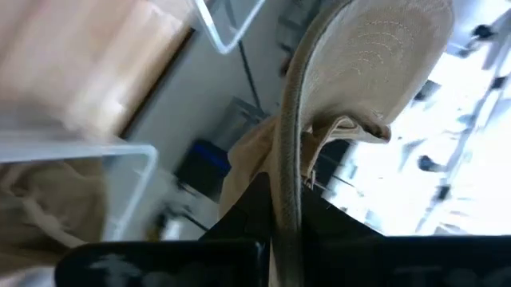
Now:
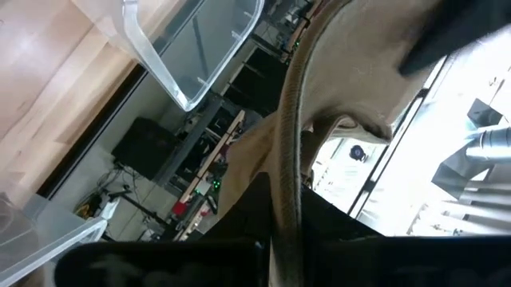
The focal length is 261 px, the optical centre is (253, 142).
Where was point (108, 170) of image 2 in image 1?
[171, 190]
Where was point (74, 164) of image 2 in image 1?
[133, 128]
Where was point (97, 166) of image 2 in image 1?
[161, 187]
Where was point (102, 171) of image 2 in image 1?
[166, 190]
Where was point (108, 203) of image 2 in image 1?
[170, 221]
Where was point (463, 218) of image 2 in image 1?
out of view
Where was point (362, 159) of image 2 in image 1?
[430, 169]
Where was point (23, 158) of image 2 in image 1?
[94, 110]
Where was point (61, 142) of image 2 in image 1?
[123, 104]
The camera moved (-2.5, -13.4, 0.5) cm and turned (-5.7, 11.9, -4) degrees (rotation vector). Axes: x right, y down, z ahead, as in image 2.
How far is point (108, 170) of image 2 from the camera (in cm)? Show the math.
In image 1: (171, 190)
Lens distortion: small
Corrected for the turn = (171, 190) rotated by (5.7, -11.9, 4) degrees = (105, 158)
Parallax in y = 158 - 170 = -12 px
Pixels from centre = 158 - 142 = 16 px
Depth = (focal length * move down - pixels from centre * move ahead) / parallax = (261 * (-13.4) - 16 * 0.5) / (-12) = (-3497.4 - 8) / (-12) = -3505.4 / (-12) = 292.1 cm
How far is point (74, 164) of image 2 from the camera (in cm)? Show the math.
In image 1: (133, 128)
Lens distortion: small
Corrected for the turn = (133, 128) rotated by (5.7, -11.9, 4) degrees = (60, 86)
Parallax in y = 86 - 164 = -78 px
Pixels from centre = 86 - 142 = -56 px
Depth = (focal length * move down - pixels from centre * move ahead) / parallax = (261 * (-13.4) - (-56) * 0.5) / (-78) = (-3497.4 - (-28)) / (-78) = -3469.4 / (-78) = 44.5 cm
